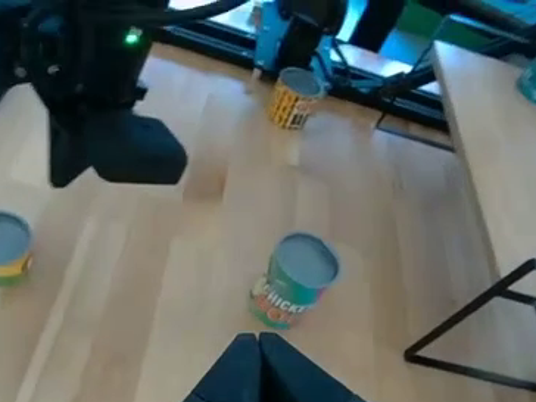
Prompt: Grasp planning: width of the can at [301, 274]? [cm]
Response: Something like 5.8 centimeters.

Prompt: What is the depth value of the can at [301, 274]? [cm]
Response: Maybe 43.7 centimeters.

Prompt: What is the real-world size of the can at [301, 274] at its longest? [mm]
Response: I'd put the can at [301, 274] at 100 millimeters.

